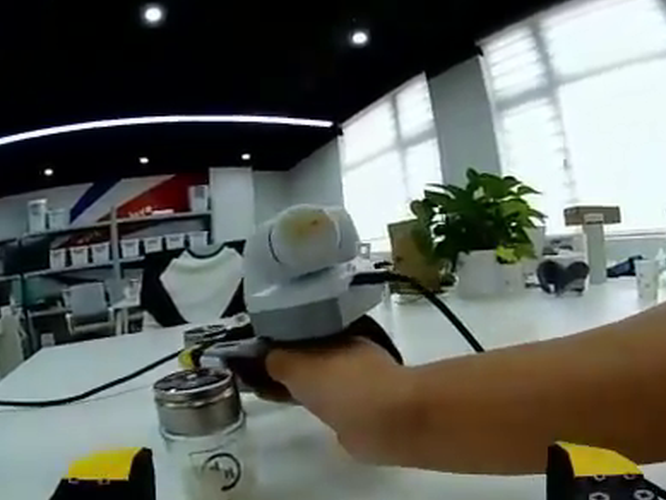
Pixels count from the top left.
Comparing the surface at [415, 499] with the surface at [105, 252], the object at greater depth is the surface at [105, 252].
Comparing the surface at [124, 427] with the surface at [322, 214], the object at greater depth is the surface at [124, 427].
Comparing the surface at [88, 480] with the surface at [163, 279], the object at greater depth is the surface at [163, 279].
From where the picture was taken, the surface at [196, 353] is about 256 mm away.
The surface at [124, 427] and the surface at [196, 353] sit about 150 mm from each other.
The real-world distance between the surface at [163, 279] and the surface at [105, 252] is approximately 4033 mm.
